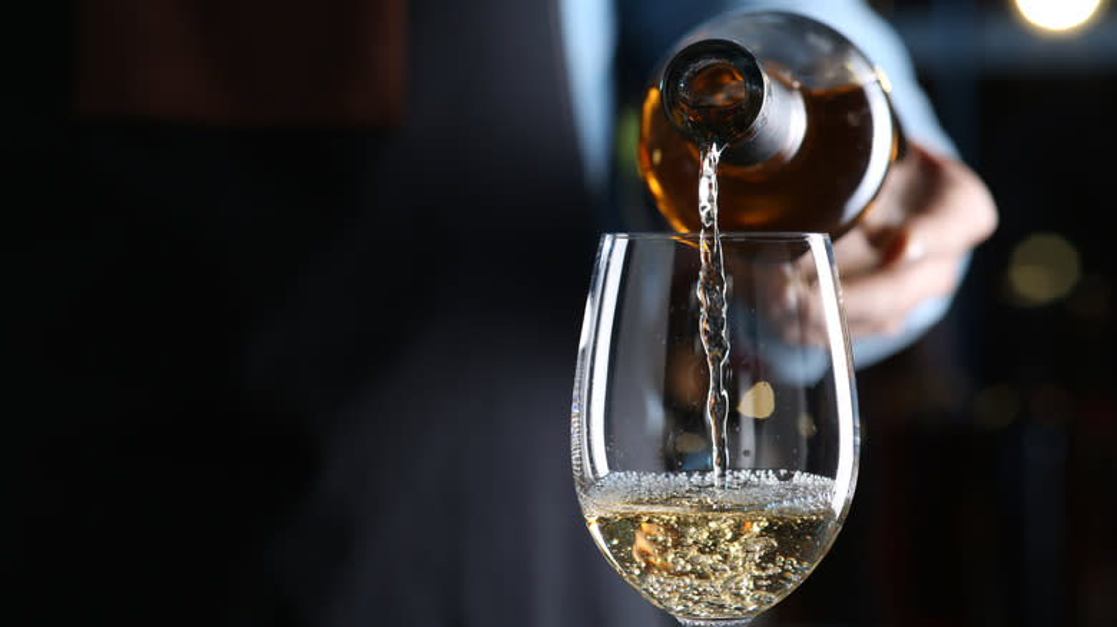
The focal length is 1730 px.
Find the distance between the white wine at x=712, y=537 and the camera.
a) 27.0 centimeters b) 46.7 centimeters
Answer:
b
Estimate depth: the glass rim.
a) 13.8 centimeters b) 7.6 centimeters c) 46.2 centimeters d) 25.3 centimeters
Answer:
c
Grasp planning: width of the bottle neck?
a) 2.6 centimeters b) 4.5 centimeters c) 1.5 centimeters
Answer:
a
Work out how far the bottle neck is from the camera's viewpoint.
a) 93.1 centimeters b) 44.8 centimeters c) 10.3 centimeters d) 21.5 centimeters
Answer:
b
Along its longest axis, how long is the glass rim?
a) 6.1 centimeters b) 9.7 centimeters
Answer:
a
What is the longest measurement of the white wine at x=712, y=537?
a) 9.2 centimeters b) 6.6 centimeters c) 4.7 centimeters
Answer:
b
